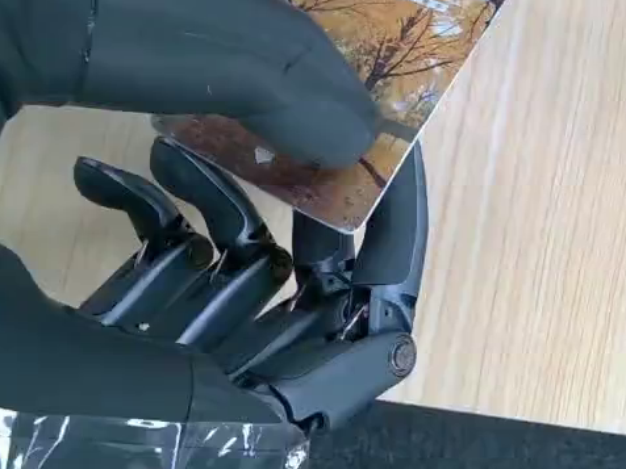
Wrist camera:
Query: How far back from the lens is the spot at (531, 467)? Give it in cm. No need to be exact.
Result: 108 cm
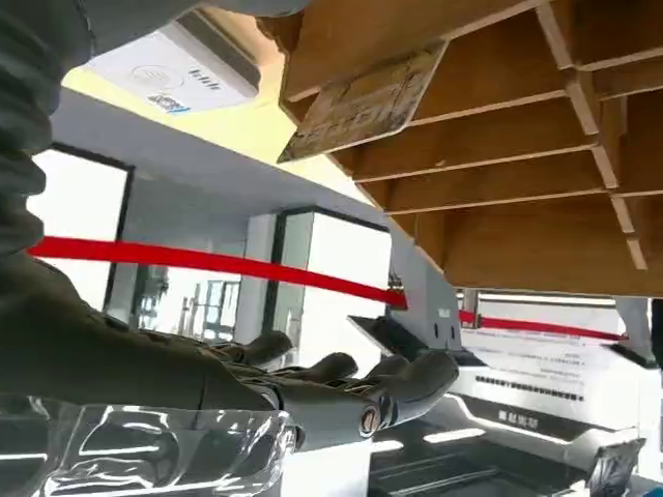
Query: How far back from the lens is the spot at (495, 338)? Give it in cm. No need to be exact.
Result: 622 cm
